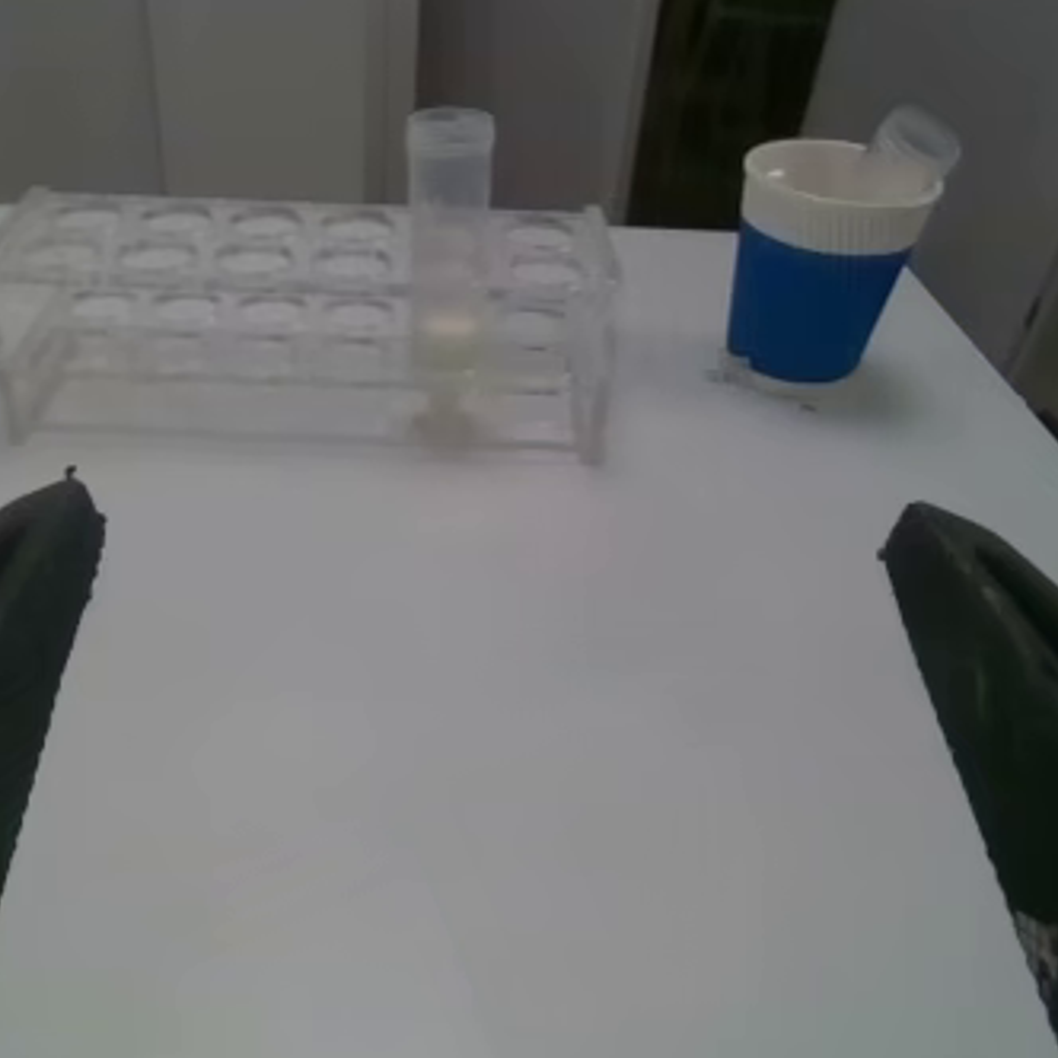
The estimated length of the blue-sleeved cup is 10.2 cm.
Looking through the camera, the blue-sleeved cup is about 40.0 cm away.
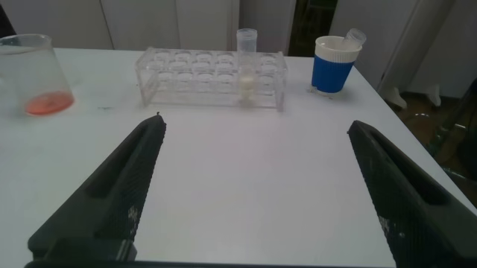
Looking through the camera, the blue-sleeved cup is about 40.5 cm away.
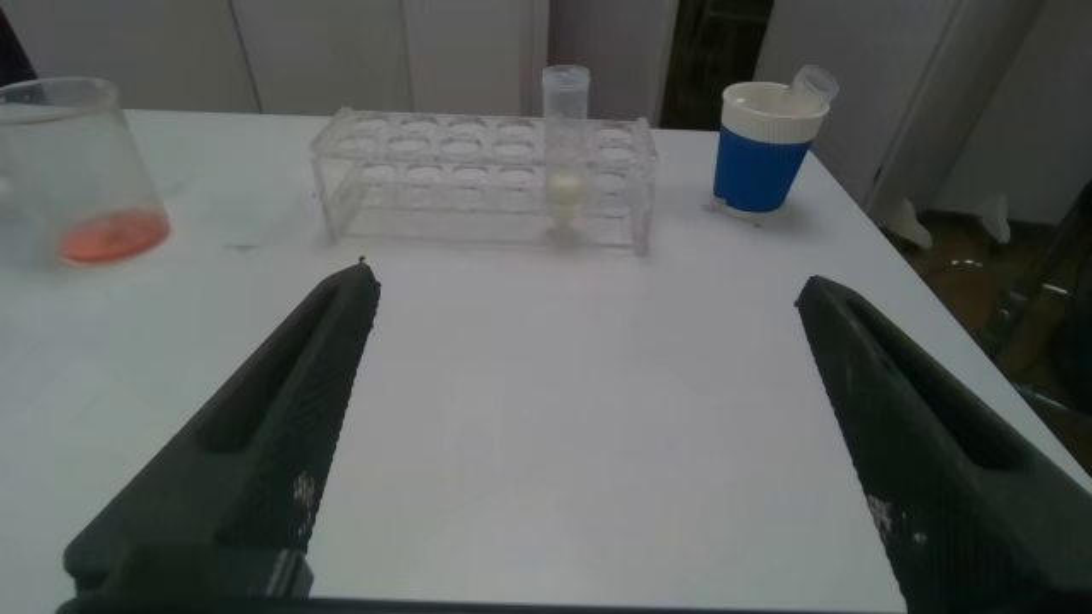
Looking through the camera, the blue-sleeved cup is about 39.5 cm away.
